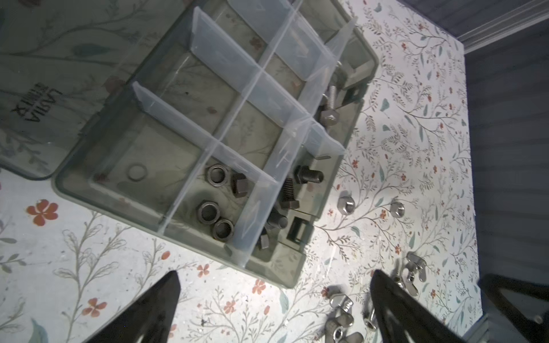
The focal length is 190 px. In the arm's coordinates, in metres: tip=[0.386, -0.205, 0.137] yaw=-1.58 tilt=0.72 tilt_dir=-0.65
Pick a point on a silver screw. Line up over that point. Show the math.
Silver screw: pixel (331, 103)
Where the gripper would land: (220, 236)
Error right in the picture ≈ 0.143 m
Error up in the picture ≈ 0.152 m
Picture right, in the arm's axes = (cos(yaw), sin(yaw)) = (cos(-1.58), sin(-1.58)) = (-0.009, -1.000)
Picture up, in the arm's axes = (-sin(yaw), cos(yaw)) = (1.000, -0.009)
Move = error right · picture right + error up · picture up = 0.143 · (-0.009, -1.000) + 0.152 · (1.000, -0.009) = (0.151, -0.144) m
New position = tip + move = (0.386, -0.205) + (0.151, -0.144) = (0.537, -0.349) m
Length of the move = √(0.151² + (-0.144)²) = 0.209 m
Lined up before moving (within 0.02 m)? 0.209 ≥ 0.02, so no
